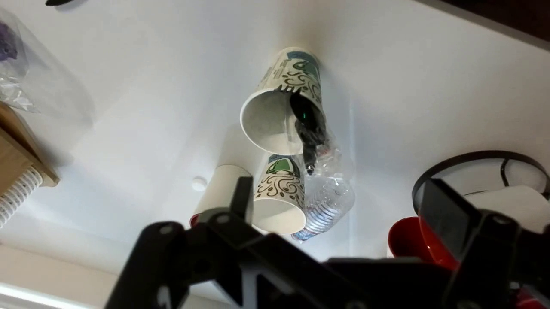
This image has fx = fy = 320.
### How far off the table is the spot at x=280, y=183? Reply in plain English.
It's 0.085 m up.

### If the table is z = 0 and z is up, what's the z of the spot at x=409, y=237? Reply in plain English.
Its height is 0.113 m.

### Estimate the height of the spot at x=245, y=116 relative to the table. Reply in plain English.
It's 0.109 m up.

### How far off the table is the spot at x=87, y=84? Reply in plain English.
Its height is 0.000 m.

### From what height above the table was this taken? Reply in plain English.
The camera is at 0.356 m.

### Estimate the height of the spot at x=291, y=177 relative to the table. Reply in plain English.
Its height is 0.067 m.

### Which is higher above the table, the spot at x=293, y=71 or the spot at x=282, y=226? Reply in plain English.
The spot at x=282, y=226 is higher.

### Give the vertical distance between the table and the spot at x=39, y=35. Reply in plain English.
Its height is 0.000 m.

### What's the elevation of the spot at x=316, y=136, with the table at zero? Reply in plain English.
Its height is 0.141 m.

